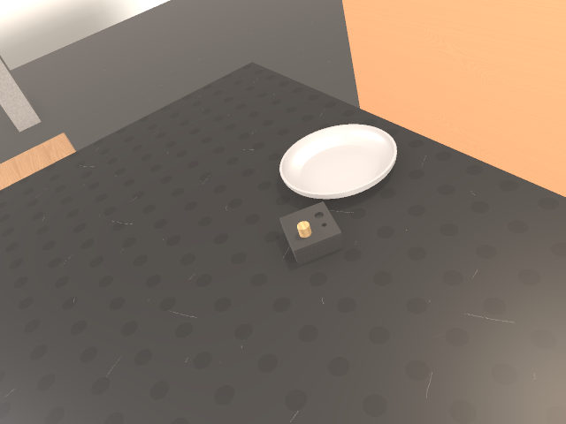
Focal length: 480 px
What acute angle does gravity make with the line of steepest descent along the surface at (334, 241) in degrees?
About 0°

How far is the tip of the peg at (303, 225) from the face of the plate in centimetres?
About 1.3 centimeters

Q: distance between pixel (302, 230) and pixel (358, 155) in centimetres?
About 19.4 centimeters

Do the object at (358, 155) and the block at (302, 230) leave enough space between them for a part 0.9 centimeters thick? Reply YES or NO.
YES

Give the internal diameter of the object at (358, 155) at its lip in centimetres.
About 15.7 centimeters

